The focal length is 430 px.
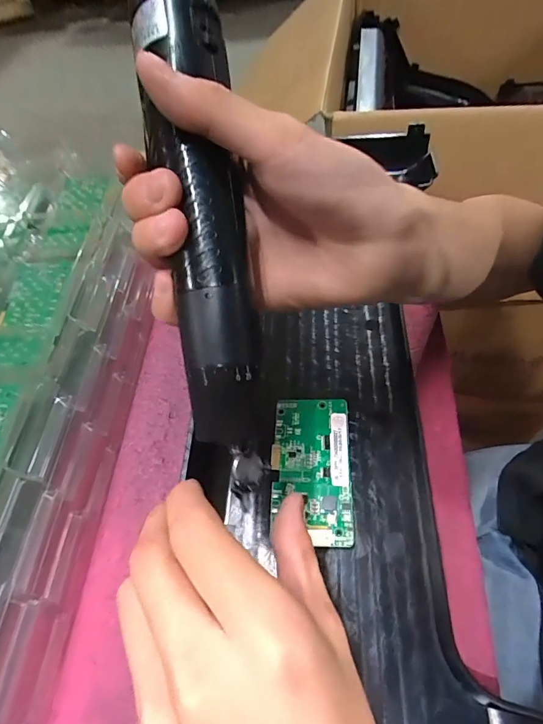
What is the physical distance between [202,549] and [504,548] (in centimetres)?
37.4

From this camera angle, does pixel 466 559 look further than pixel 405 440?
No

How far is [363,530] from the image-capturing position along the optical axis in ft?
0.816

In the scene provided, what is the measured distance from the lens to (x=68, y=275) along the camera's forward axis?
0.329 metres

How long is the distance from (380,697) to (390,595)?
0.045 m

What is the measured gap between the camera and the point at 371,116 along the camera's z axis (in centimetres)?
47.0

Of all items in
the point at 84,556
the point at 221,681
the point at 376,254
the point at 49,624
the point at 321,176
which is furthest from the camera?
the point at 84,556

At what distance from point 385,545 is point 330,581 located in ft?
0.121

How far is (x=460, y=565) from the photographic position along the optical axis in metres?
0.237

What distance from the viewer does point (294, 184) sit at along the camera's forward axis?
0.171 m

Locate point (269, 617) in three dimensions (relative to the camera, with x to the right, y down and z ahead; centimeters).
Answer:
(0.0, 7.4, 12.5)

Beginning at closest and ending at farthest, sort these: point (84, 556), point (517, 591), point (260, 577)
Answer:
point (260, 577) < point (84, 556) < point (517, 591)

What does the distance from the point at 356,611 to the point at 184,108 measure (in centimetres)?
24.7

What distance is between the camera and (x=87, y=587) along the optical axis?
25.4cm

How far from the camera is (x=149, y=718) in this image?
0.125 meters

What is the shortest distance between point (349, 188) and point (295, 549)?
15.0 cm

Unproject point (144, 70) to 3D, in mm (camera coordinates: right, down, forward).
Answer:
(-44, -102, 153)

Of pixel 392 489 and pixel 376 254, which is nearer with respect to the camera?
pixel 376 254

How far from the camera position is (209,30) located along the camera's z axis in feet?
0.584

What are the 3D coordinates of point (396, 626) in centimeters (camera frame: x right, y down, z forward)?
(6.5, 13.8, 22.1)

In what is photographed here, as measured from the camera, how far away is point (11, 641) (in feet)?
0.737

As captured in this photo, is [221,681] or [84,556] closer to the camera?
[221,681]

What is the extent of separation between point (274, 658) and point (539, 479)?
0.377m
